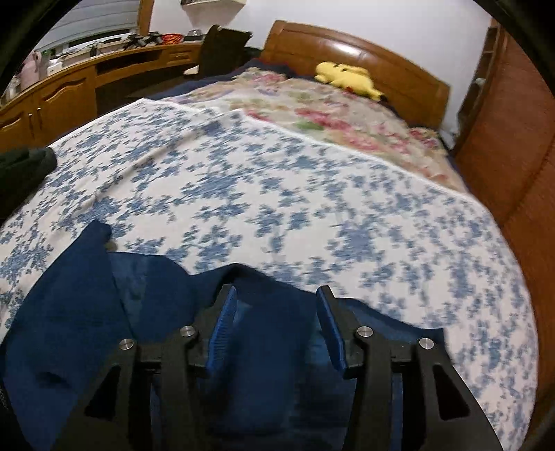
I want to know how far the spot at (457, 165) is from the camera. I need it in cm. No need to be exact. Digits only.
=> 97
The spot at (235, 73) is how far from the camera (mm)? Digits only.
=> 1015
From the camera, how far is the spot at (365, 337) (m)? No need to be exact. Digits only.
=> 0.07
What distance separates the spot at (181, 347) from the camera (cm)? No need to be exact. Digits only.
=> 7
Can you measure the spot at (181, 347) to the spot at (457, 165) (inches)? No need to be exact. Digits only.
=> 59
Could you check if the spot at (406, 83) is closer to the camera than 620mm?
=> Nope
